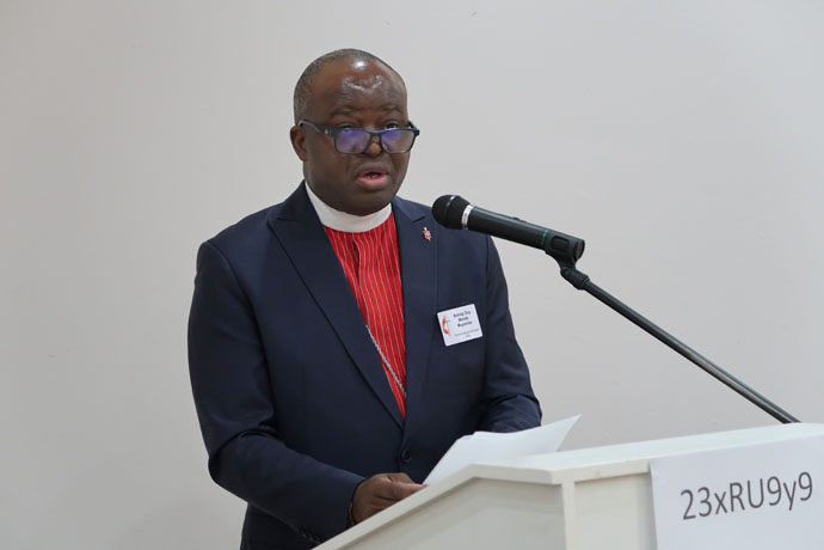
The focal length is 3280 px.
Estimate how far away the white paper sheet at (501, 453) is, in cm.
407.6
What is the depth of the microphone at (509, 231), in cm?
418.6
